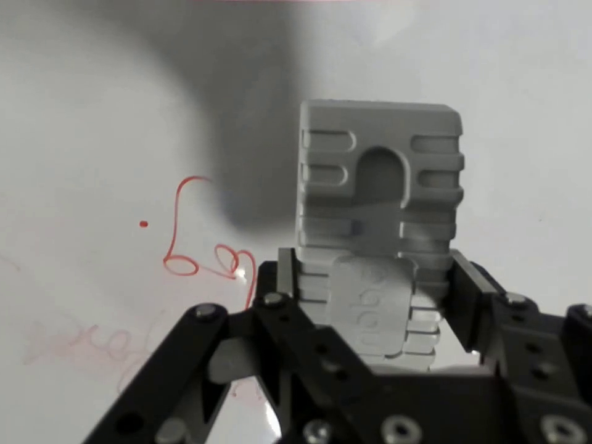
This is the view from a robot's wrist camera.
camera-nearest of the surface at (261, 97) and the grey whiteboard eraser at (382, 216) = the grey whiteboard eraser at (382, 216)
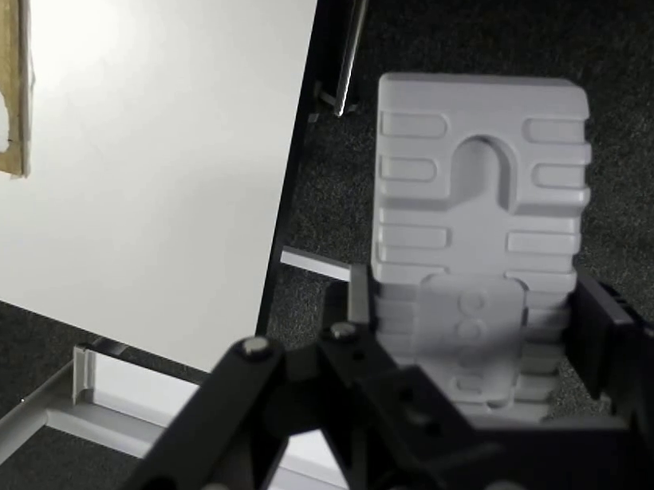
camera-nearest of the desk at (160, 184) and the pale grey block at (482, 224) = the pale grey block
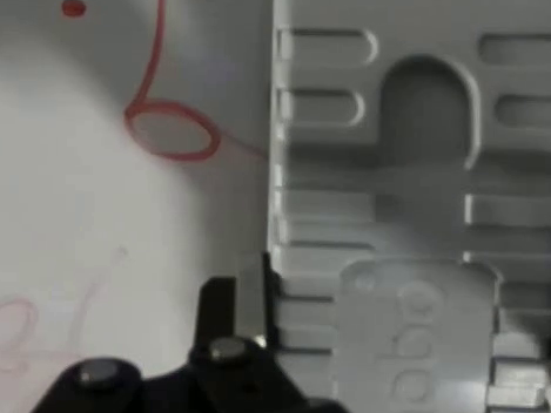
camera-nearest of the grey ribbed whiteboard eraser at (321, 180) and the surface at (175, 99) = the grey ribbed whiteboard eraser at (321, 180)
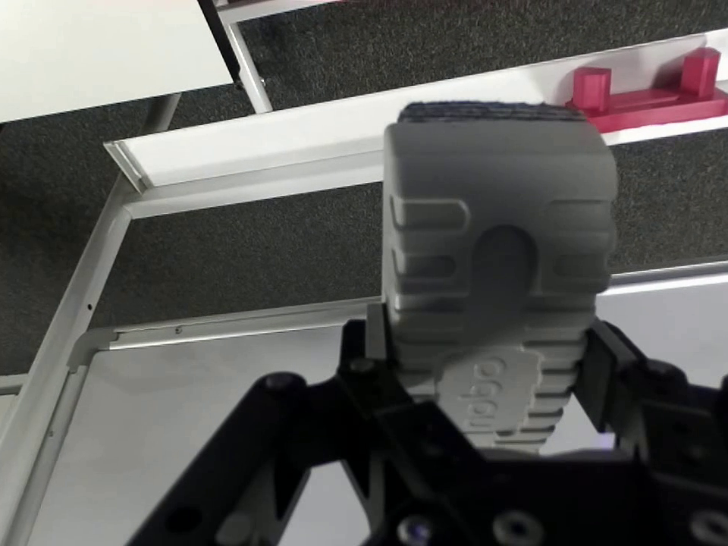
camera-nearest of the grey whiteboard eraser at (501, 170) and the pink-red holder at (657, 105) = the grey whiteboard eraser
